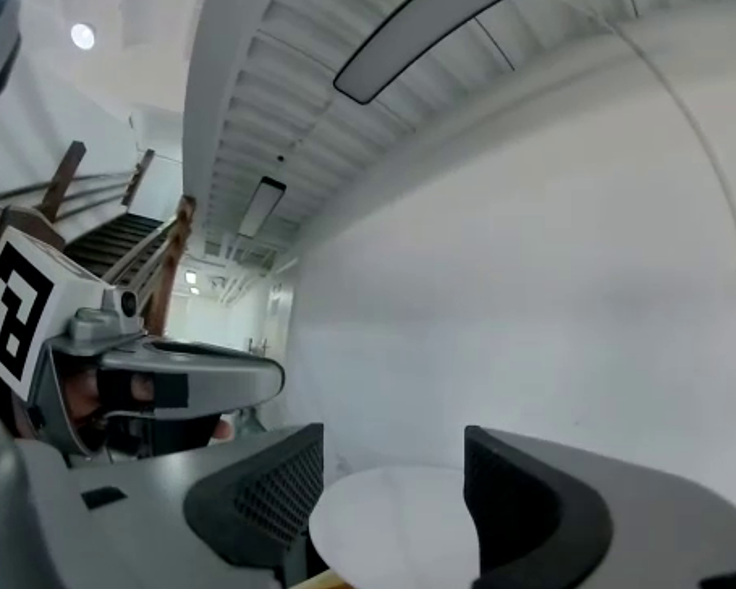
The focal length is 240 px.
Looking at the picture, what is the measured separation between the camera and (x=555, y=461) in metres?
0.046

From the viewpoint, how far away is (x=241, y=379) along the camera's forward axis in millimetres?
124

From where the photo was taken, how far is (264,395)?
133mm

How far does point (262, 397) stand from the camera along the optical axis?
0.132 metres
